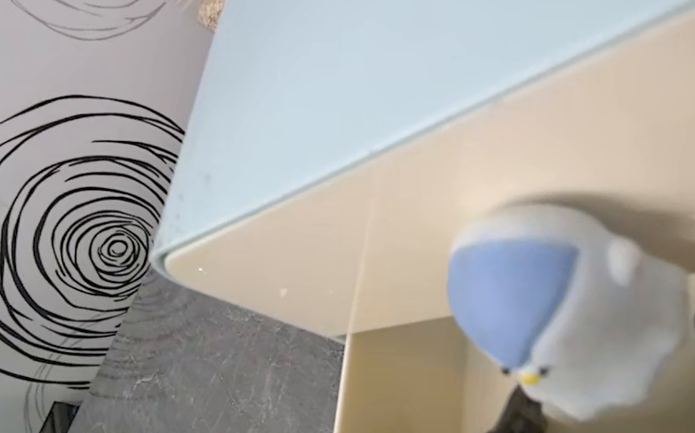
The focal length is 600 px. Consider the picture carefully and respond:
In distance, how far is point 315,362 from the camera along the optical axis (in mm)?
356

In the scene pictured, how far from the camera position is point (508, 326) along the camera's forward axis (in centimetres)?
7.2

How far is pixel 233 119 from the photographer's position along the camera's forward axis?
117 millimetres

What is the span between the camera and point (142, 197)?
27.67 inches

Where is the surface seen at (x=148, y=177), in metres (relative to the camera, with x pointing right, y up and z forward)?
(-0.219, 0.038, 0.700)

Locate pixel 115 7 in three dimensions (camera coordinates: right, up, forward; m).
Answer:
(-0.232, 0.196, 0.645)

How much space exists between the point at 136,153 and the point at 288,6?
0.612 metres

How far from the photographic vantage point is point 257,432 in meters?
0.378

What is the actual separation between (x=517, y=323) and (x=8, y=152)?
673mm

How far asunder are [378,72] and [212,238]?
45mm

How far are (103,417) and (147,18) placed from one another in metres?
0.381

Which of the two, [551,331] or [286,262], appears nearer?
[551,331]

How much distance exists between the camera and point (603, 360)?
7.2 centimetres

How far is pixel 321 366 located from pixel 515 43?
0.307m

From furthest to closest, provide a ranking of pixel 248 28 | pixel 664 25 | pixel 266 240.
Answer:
1. pixel 248 28
2. pixel 266 240
3. pixel 664 25

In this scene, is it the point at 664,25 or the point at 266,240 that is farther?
the point at 266,240

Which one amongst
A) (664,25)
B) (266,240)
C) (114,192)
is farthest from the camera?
(114,192)

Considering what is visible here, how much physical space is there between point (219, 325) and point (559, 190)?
427 millimetres

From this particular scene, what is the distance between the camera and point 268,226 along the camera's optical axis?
101 mm

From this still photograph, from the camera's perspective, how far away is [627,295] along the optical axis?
0.230ft

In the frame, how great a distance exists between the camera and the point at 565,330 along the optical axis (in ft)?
0.227

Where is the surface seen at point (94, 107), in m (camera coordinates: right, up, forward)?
(-0.260, 0.104, 0.660)

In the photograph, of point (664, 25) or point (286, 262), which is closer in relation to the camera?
point (664, 25)
